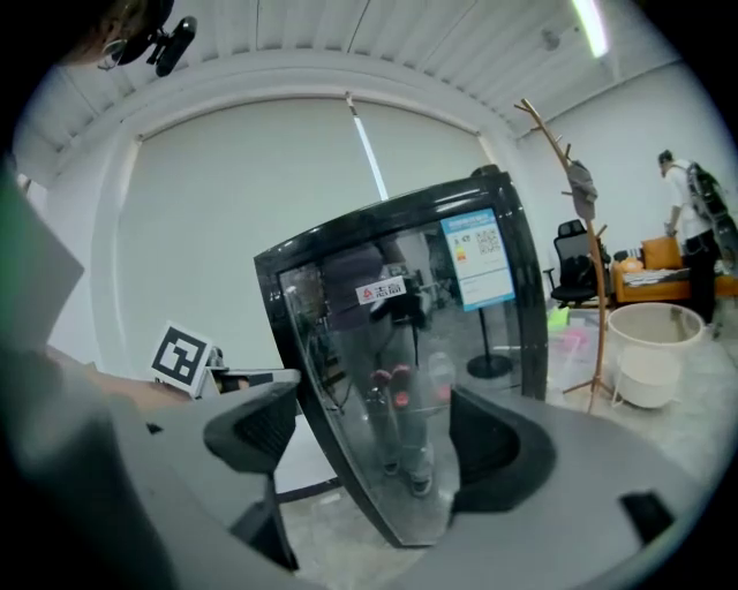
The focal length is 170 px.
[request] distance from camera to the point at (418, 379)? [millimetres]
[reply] 165 millimetres.
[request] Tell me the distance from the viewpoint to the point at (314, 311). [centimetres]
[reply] 23.1 centimetres.
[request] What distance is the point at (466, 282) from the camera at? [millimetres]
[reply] 184 millimetres.
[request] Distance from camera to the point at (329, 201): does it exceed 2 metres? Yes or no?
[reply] No.
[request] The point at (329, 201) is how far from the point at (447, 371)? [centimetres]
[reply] 103.2 centimetres.
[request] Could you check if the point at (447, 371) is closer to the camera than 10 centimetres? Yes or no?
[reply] No.
